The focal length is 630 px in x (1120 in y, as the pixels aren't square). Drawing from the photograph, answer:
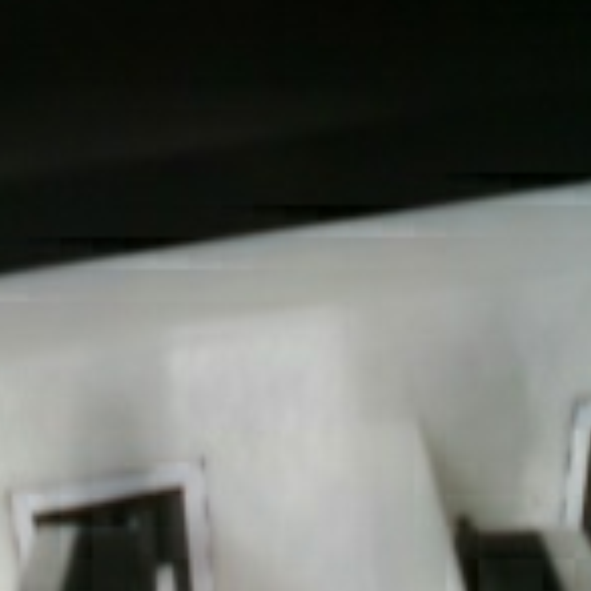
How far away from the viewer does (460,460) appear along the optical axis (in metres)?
0.089

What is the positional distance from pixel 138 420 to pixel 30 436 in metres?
0.014

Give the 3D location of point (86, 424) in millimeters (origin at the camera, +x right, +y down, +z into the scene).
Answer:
(-27, 9, 81)

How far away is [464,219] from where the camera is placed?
88mm

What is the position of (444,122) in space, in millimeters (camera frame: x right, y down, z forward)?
(20, -13, 87)

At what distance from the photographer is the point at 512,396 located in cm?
8.7

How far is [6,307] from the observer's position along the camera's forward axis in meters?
0.082

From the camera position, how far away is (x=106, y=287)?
0.084 m

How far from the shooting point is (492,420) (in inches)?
3.45

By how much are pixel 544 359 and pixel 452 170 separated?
0.018 meters

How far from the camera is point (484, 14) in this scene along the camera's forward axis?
0.083 meters

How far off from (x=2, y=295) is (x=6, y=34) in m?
0.020

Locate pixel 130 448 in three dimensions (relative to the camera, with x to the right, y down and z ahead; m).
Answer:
(-0.022, 0.011, 0.083)

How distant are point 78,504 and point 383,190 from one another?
0.156 ft

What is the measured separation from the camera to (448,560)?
0.073m

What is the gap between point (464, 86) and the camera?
0.086 meters
